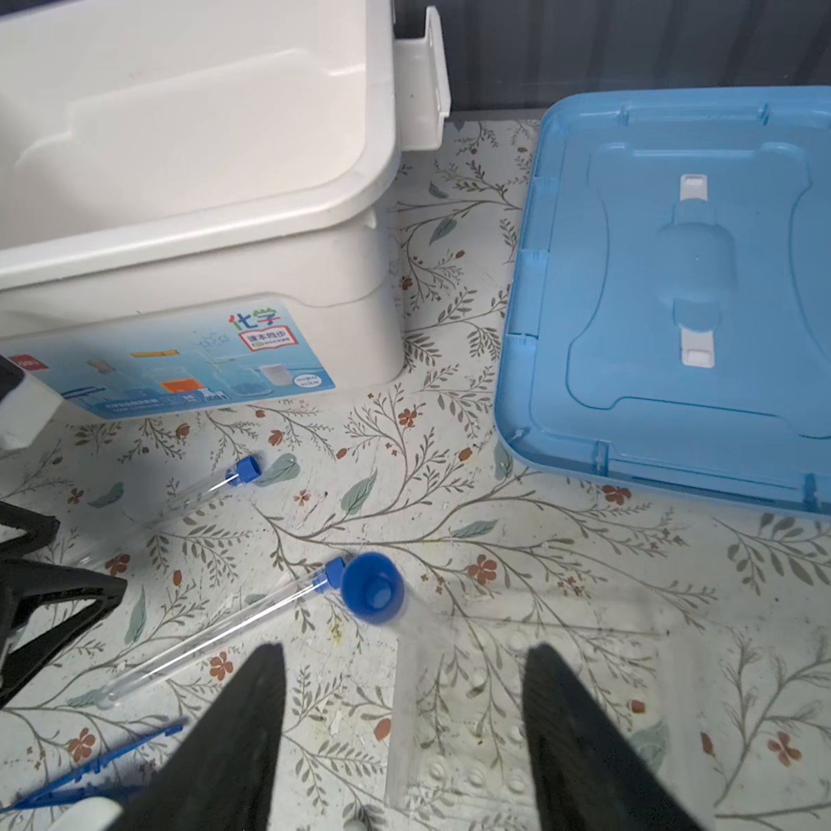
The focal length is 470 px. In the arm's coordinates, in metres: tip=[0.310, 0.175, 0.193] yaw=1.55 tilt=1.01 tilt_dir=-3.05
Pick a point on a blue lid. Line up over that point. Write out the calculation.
Blue lid: at (727, 350)
Spot straight below the gripper: (459, 686)
Error right in the image ≈ 0.183 m
Error up in the image ≈ 0.172 m
Image right, in the arm's axes = (cos(yaw), sin(yaw)) = (cos(1.55), sin(1.55)) = (0.021, 1.000)
Image up, in the arm's axes = (-sin(yaw), cos(yaw)) = (-1.000, 0.021)
Move = error right × image right + error up × image up = 0.183 × (0.021, 1.000) + 0.172 × (-1.000, 0.021) = (-0.168, 0.187) m
Target = tip + move = (0.310, 0.175) + (-0.168, 0.187) = (0.142, 0.362) m
Distance to move = √((-0.168)² + 0.187²) = 0.251 m
Lined up already (within 0.02 m)? 0.251 ≥ 0.02, so no
